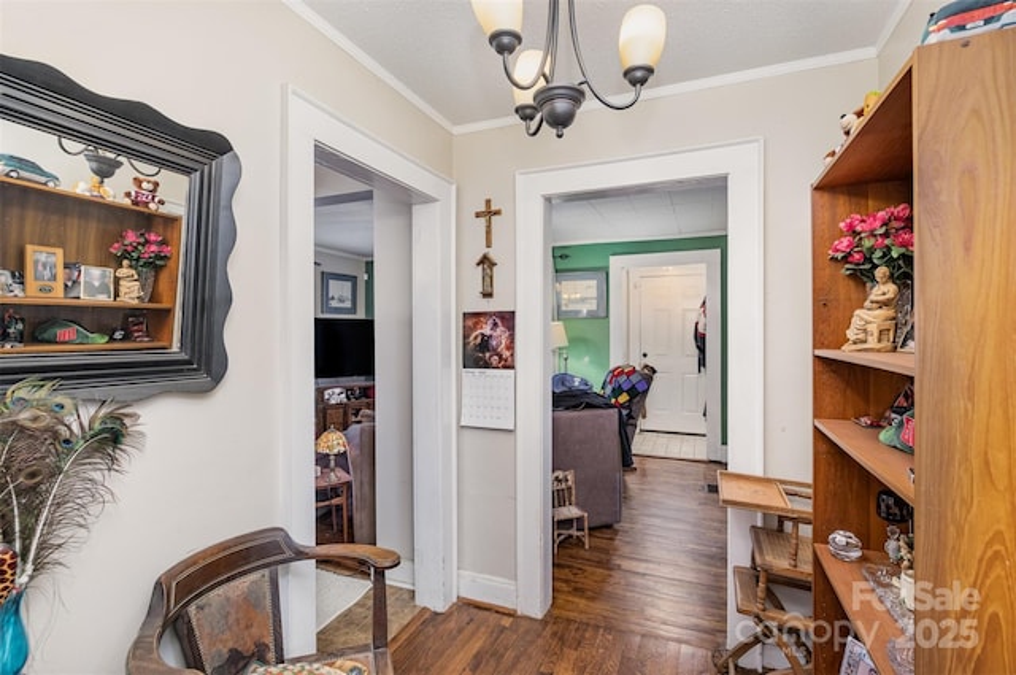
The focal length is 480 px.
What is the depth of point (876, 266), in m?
1.222
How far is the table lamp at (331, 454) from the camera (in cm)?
318.7
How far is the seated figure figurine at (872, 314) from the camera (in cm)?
121.8
